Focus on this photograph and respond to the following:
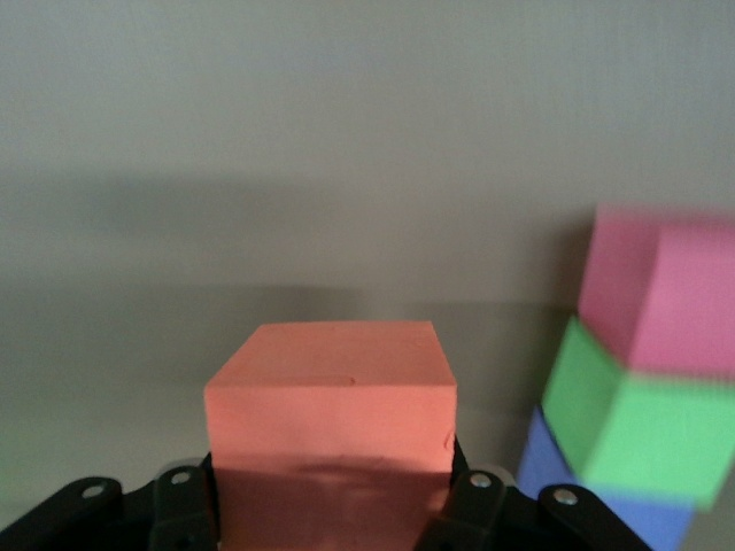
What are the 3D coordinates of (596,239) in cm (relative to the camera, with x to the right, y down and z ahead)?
(11.5, -2.1, 22.6)

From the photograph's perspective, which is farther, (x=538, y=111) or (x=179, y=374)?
(x=179, y=374)

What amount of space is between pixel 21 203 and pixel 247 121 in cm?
13.6

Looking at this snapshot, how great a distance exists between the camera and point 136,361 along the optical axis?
0.877 ft

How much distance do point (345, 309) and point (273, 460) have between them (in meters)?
0.139

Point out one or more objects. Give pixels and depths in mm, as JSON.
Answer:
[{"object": "orange block", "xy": [331, 392], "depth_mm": 107}]

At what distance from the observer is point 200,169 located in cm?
22.7

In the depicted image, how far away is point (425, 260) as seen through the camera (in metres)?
0.235

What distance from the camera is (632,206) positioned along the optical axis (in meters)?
0.219

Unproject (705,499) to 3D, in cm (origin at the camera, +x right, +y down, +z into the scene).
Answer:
(15.5, 10.2, 20.5)

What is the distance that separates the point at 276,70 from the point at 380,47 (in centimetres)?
5.0

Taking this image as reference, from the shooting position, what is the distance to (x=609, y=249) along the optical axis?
0.212 meters

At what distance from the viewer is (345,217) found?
230 mm

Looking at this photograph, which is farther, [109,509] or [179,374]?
[179,374]

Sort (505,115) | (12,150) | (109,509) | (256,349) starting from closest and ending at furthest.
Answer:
(109,509) < (256,349) < (505,115) < (12,150)

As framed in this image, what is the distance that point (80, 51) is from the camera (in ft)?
0.695

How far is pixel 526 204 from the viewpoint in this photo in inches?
8.76

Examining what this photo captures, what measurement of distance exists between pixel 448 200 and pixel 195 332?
161 millimetres
